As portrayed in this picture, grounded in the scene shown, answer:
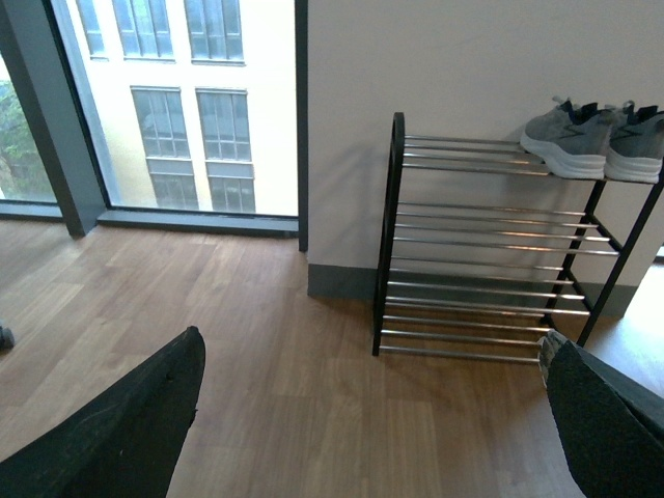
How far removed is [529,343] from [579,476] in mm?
1017

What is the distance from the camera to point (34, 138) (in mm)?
1339

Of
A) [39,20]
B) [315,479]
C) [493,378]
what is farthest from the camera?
[39,20]

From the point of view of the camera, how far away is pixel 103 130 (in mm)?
1490

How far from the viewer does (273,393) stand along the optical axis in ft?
2.962

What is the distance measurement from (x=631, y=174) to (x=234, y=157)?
1201 mm

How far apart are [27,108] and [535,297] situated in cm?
161.5

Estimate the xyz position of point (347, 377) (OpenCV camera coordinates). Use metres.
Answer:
(0.035, 0.277, 0.940)

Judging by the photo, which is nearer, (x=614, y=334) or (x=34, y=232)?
(x=614, y=334)

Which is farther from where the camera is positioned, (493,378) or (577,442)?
(493,378)

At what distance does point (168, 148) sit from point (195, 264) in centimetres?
47.7

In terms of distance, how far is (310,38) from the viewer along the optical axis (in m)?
0.811

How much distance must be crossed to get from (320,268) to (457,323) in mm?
389

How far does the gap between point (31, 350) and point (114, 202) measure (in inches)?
30.43

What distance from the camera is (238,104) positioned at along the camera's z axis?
1.396 metres

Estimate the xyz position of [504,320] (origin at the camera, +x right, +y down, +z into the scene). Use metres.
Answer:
(0.463, 0.175, 1.105)

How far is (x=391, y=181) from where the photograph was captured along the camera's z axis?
0.780 m

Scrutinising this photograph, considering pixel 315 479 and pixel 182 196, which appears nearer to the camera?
pixel 315 479

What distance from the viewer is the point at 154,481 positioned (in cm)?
7.9

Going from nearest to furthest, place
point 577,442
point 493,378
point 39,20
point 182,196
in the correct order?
point 577,442 < point 493,378 < point 39,20 < point 182,196

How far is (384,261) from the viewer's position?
87.3 cm

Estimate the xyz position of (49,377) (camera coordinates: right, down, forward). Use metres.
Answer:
(-0.646, 0.280, 0.939)

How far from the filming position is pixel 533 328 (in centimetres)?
105.3
